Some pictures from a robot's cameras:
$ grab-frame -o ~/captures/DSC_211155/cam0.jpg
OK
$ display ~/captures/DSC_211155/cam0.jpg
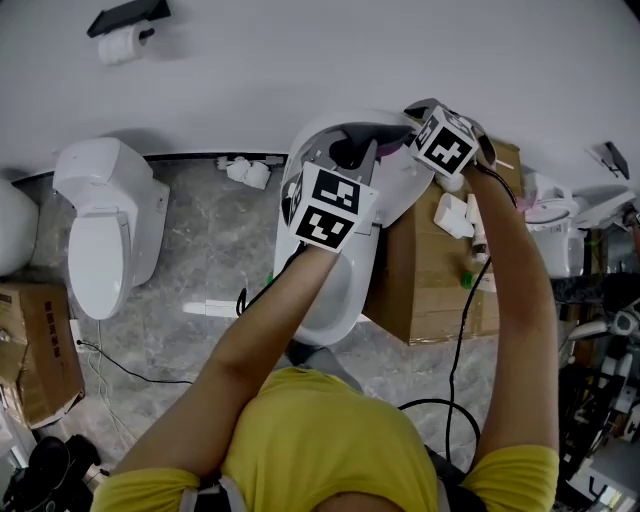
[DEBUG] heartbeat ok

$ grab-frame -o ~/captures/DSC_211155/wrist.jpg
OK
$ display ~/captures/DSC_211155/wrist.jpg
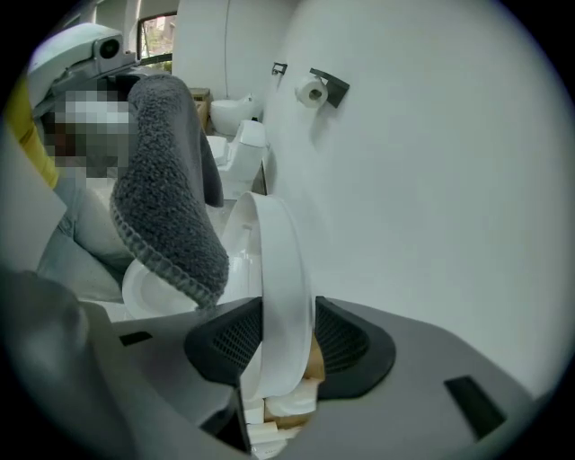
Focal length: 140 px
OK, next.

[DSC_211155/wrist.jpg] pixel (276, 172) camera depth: 101.1 centimetres
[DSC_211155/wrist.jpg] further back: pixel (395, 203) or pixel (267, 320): pixel (395, 203)
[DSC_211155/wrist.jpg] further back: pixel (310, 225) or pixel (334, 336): pixel (310, 225)
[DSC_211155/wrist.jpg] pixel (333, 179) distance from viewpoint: 41.5 centimetres
